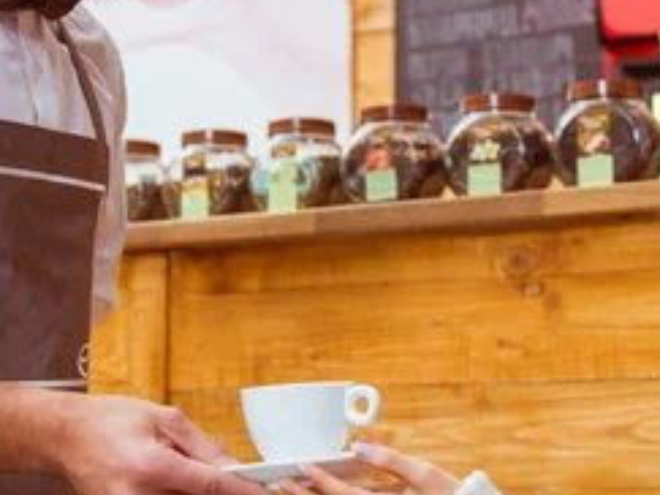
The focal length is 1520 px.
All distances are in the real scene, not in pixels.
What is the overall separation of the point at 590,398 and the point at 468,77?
2.45 metres

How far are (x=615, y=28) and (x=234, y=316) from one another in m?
1.49

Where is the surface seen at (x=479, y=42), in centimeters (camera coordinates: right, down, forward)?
(44, -60, 441)

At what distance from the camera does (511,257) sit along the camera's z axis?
2.14 meters

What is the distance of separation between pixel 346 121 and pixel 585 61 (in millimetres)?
793

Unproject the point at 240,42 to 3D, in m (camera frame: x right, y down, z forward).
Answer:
(-0.28, -0.65, 4.85)

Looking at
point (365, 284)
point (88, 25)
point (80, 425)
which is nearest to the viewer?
point (80, 425)

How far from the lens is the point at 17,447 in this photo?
1323mm

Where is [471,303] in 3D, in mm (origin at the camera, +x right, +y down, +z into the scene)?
(201, 79, 2154)

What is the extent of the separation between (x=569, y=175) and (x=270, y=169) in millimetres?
493

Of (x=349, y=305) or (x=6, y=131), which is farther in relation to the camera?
(x=349, y=305)

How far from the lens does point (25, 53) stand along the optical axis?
161cm

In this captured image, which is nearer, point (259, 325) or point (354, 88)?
point (259, 325)

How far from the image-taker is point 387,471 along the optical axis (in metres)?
1.37

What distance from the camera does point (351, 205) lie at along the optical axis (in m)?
2.26

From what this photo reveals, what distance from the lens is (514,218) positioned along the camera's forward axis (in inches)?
82.4

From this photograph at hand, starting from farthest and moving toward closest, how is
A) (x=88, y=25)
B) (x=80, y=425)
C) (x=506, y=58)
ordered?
(x=506, y=58)
(x=88, y=25)
(x=80, y=425)

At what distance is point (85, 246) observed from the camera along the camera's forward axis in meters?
1.66

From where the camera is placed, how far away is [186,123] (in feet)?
16.2

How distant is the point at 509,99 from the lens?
2.27 m

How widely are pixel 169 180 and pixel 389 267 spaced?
53cm

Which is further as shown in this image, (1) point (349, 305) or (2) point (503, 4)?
(2) point (503, 4)

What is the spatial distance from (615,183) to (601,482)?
412mm
